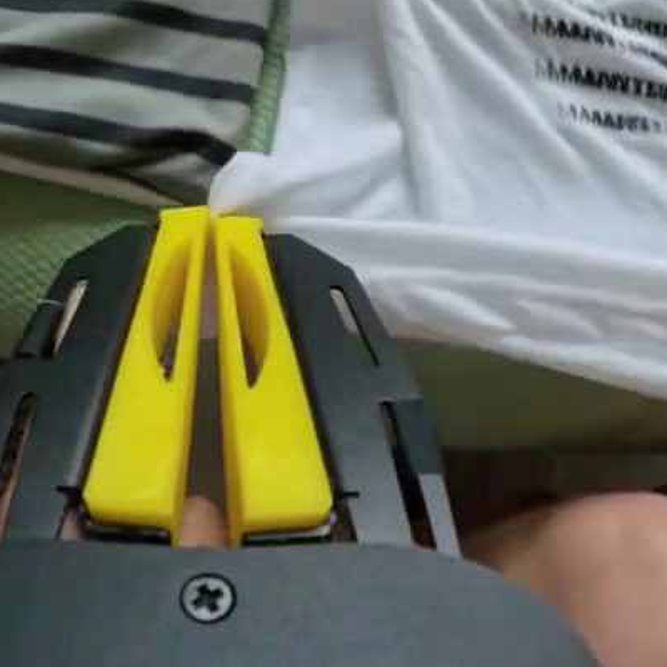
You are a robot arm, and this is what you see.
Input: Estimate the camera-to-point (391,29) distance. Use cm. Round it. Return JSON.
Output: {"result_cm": 26}
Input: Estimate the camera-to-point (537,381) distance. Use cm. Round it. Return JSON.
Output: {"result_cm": 28}
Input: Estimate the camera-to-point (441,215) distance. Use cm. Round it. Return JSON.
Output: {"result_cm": 26}
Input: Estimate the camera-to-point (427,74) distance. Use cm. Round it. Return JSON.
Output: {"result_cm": 26}
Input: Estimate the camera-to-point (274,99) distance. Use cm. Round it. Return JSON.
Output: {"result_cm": 25}
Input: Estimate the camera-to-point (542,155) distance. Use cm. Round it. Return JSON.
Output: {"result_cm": 28}
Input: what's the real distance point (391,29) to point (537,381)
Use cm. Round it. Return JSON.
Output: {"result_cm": 23}
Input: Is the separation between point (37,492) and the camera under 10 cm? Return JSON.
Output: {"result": true}
